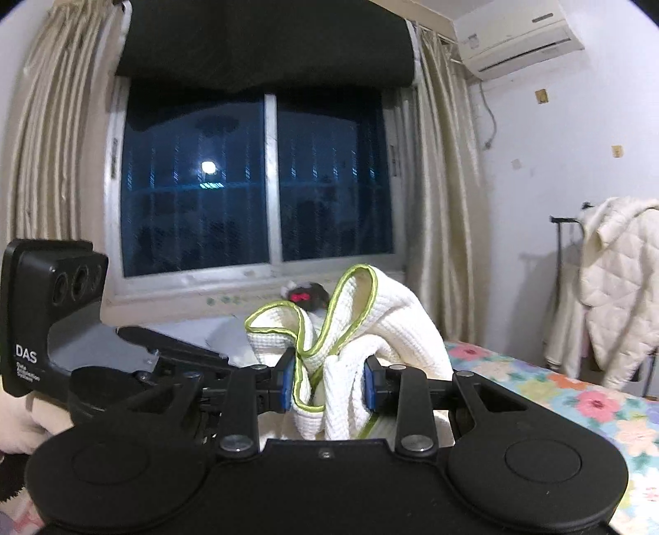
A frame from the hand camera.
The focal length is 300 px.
If I'm looking through this camera, how far away is the surface at [143, 464]? 44 millimeters.
What's farther from the viewpoint: the surface at [71, 184] or the surface at [555, 232]? The surface at [555, 232].
How far is the surface at [452, 56] away from the surface at [71, 184]? 2067 millimeters.
For the surface at [452, 56] and the surface at [112, 165], which is farther from the camera? The surface at [452, 56].
Please identify which of the surface at [558, 343] and the surface at [162, 269] is nearest the camera. The surface at [558, 343].
